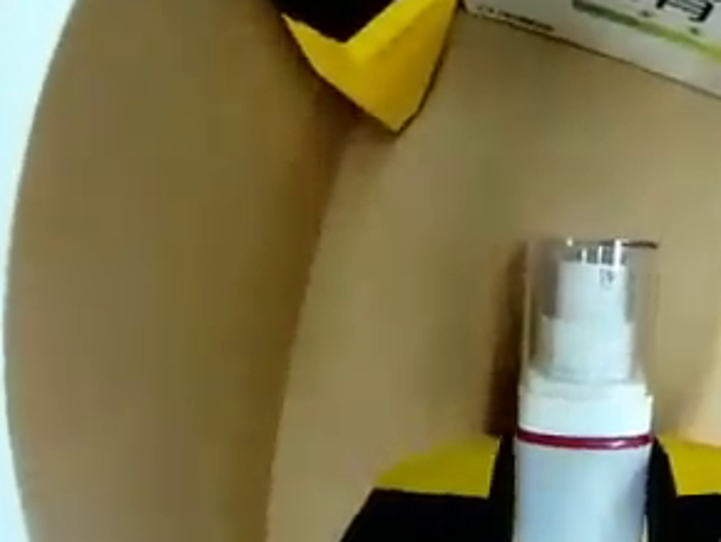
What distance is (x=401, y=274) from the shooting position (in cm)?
13.2

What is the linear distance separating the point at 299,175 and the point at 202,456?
6.9 centimetres

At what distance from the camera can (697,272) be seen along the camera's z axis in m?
0.104

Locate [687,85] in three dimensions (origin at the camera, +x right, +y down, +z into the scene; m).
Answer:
(0.077, -0.045, 0.102)

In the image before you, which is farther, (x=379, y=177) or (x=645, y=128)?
(x=379, y=177)

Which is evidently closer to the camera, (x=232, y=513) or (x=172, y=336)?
(x=172, y=336)

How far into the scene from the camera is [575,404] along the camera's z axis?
0.305 ft

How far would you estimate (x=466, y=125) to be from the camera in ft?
0.407

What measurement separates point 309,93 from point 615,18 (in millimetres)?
68

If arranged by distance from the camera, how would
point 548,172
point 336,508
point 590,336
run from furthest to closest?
point 336,508 → point 548,172 → point 590,336

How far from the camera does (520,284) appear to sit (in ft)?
0.397

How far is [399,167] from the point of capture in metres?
0.131

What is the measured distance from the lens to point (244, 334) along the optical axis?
12.1cm

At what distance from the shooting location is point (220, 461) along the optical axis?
4.81 inches

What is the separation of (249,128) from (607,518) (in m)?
0.105

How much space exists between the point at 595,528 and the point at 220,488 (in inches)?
3.51

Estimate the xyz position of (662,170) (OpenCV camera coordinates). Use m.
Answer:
(0.070, -0.023, 0.106)

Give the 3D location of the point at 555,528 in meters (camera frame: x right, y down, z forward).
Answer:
(0.036, 0.055, 0.095)

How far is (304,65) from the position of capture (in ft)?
0.348

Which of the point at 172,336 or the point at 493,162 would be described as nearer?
the point at 172,336

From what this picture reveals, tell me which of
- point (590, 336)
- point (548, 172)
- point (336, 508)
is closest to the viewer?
point (590, 336)

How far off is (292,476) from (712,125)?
151 mm

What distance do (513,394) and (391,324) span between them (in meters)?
0.035
